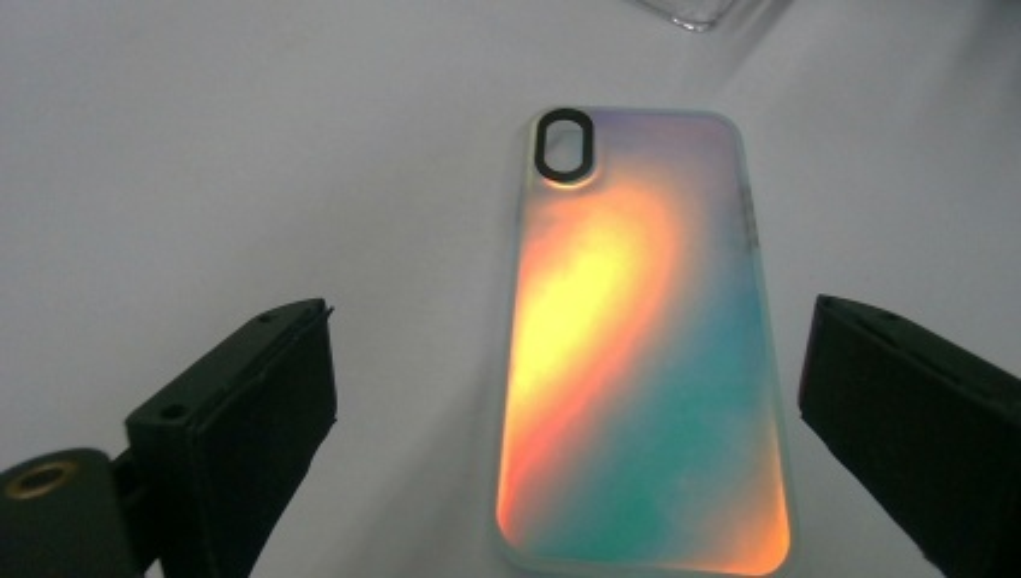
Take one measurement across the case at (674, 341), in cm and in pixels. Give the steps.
True size ≈ 7.7 cm
Edge pixels: (511, 339), (771, 343)
Apparent size = √((771 − 511)² + (343 − 339)²) = 260 px
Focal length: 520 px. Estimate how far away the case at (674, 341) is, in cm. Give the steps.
Distance = focal length × true size / apparent size = 520 × 7.7 / 260 = 15.4 cm
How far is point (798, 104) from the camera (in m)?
0.198
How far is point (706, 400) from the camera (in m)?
0.146
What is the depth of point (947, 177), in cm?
18.2
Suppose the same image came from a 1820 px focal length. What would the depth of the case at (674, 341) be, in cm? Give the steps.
Distance = focal length × true size / apparent size = 1820 × 7.7 / 260 = 53.9 cm
